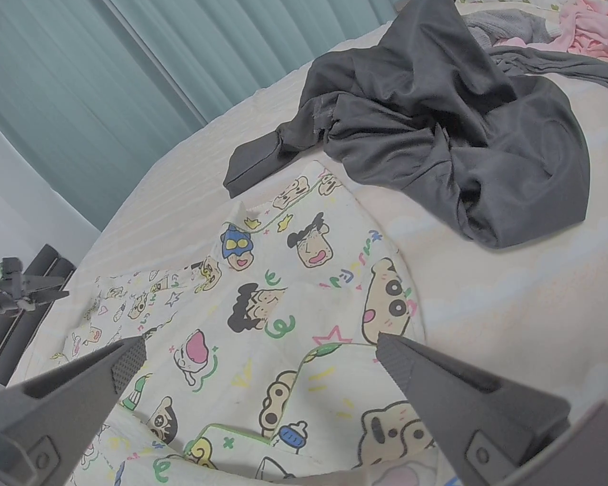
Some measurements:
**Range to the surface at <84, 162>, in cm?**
140.6 cm

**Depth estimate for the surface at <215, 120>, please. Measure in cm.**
106.8 cm

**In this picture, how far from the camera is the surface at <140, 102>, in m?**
1.184 m

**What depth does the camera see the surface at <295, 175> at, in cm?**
32.8 cm

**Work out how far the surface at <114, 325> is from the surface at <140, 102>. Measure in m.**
1.538 m

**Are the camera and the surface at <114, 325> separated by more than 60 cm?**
no

